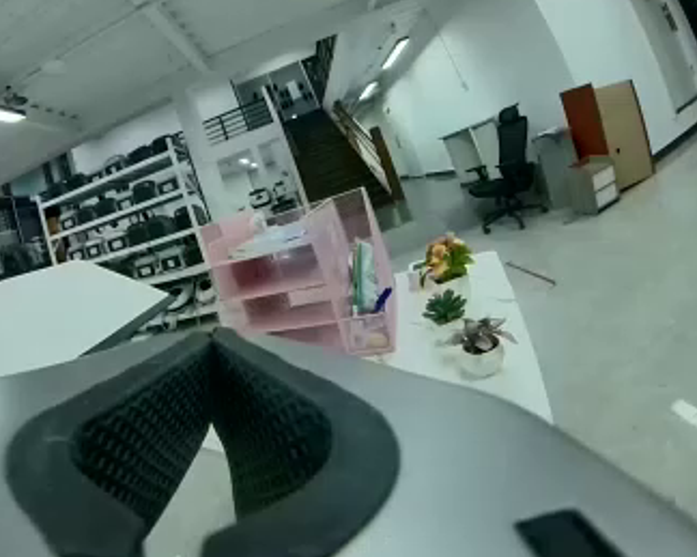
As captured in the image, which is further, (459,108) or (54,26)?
(459,108)

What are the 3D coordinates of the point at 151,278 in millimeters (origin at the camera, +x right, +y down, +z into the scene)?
(-2098, 111, 3196)

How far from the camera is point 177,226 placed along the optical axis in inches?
121.69

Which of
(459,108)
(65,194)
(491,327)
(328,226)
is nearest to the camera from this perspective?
(491,327)

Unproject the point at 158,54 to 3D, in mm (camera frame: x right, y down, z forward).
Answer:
(-1796, -2207, 2324)

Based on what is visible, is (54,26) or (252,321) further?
(54,26)

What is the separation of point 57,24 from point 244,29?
1.97m

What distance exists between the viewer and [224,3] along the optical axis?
2041 mm

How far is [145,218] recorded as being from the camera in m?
3.23

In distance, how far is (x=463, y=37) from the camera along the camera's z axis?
3.61 m

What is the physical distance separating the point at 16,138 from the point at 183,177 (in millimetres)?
2547

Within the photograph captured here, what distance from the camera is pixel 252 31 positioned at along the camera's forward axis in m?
2.75

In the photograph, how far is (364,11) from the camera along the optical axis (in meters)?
2.98

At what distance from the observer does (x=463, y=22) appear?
3427 millimetres

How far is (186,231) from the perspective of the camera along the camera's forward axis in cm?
298.2

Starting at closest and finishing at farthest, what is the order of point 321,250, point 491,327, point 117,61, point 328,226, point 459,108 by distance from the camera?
1. point 491,327
2. point 321,250
3. point 328,226
4. point 117,61
5. point 459,108

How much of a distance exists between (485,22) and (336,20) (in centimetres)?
174.9

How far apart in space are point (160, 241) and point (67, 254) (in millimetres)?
1487

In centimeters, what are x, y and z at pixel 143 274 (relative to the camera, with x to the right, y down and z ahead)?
(-224.0, 7.3, 322.1)

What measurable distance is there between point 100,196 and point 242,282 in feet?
11.91

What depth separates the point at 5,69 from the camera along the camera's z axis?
128.1cm

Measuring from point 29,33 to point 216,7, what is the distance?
169.8 cm

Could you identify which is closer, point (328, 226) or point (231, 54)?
point (328, 226)
